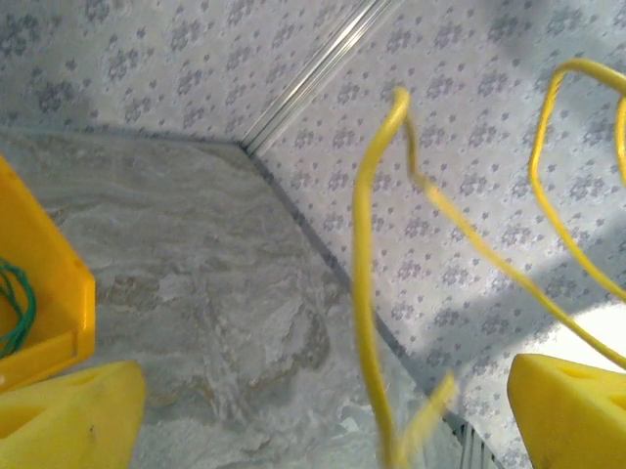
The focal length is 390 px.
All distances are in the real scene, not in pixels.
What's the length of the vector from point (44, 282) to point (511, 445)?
The distance is about 81.7 cm.
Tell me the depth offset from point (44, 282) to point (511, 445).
by 43.6 cm
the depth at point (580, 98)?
About 60.5 cm from the camera.
